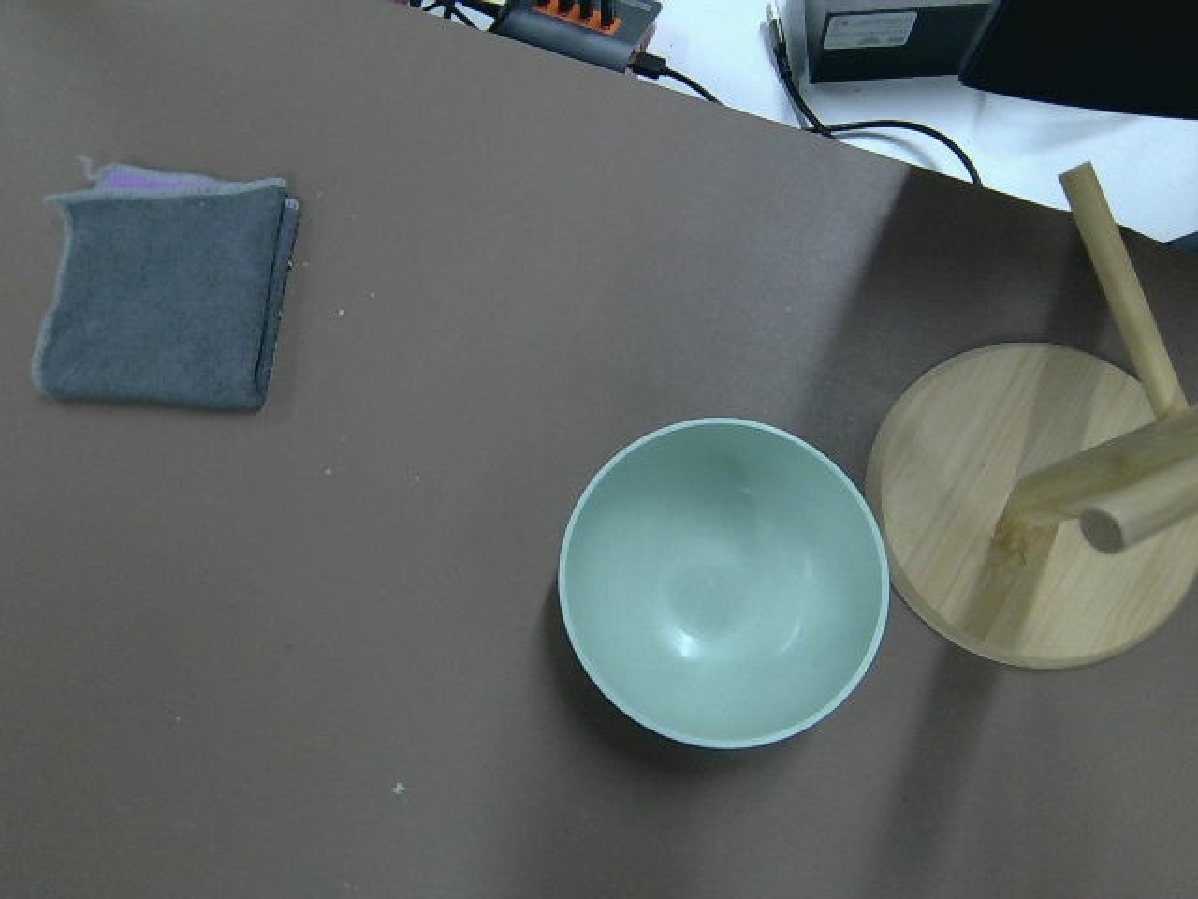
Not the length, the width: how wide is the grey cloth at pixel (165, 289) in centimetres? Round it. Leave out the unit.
13

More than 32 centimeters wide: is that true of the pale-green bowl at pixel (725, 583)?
no

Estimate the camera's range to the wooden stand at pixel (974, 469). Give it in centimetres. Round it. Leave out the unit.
40

